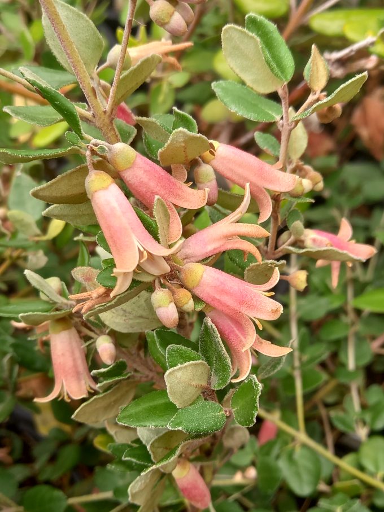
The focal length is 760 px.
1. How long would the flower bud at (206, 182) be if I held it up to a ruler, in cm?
About 1.1 cm.
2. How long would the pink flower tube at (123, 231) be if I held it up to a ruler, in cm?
About 2.8 cm.
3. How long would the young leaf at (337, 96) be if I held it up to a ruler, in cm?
About 2.2 cm.
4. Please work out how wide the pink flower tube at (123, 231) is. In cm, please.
About 0.9 cm.
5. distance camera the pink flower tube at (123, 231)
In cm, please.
About 17.9 cm.
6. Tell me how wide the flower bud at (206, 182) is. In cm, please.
About 0.5 cm.
